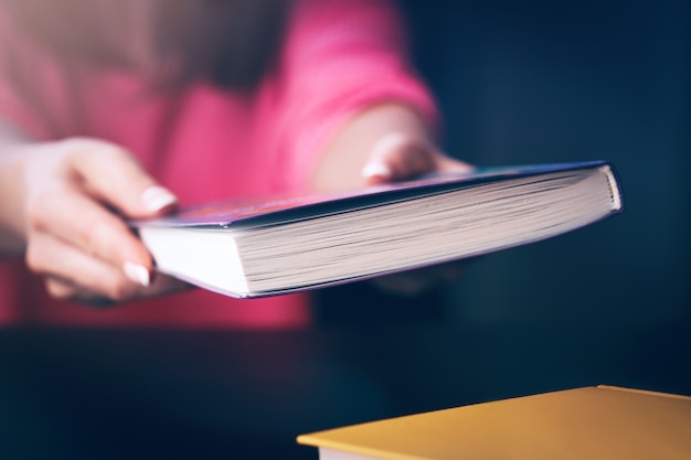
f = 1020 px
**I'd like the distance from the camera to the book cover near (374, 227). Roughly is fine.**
43 centimeters

